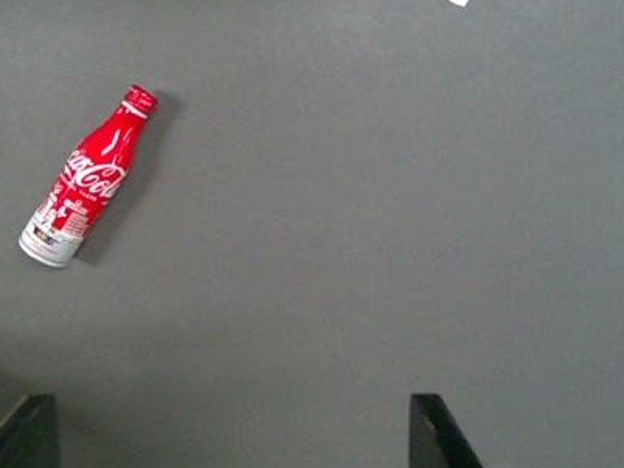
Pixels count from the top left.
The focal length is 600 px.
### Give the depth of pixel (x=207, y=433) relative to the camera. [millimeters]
626 millimeters

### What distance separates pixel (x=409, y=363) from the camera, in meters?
0.622 meters

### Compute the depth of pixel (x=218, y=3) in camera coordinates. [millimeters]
557 millimeters

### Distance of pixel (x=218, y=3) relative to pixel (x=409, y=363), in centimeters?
40.4 centimeters

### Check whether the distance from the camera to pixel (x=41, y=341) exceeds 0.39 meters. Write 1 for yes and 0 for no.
1

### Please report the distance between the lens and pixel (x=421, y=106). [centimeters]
58.1 centimeters

